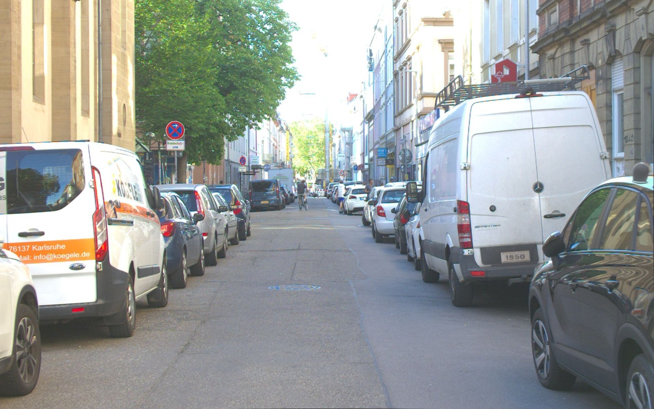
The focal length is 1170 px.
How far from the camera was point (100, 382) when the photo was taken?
355 inches

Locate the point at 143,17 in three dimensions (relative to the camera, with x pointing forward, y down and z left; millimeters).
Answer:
(41159, -6397, 6395)

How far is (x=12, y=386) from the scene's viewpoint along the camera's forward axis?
26.9 feet

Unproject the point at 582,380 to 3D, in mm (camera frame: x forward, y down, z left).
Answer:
(8481, 1298, -1871)

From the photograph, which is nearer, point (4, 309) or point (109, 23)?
point (4, 309)

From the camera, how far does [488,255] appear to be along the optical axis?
13.9 m

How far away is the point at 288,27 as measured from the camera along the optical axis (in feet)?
183

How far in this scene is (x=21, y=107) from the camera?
24.6 m

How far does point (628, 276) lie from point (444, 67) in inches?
2074

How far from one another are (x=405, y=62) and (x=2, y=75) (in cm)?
5387

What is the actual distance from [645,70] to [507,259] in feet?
26.5

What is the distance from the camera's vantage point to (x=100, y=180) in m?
10.9

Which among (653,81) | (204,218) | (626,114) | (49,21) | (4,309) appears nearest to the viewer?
(4,309)

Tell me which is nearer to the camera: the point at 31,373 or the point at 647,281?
the point at 647,281

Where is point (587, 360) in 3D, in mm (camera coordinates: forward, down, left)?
(7607, 1036, -1713)

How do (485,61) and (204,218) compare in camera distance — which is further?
(485,61)

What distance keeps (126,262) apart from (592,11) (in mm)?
15851

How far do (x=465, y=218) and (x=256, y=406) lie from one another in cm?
655

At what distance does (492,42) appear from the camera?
38901 mm

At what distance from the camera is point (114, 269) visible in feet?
35.9

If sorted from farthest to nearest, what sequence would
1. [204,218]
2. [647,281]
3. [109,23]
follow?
1. [109,23]
2. [204,218]
3. [647,281]

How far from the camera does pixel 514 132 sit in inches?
549

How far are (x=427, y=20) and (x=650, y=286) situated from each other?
56571mm
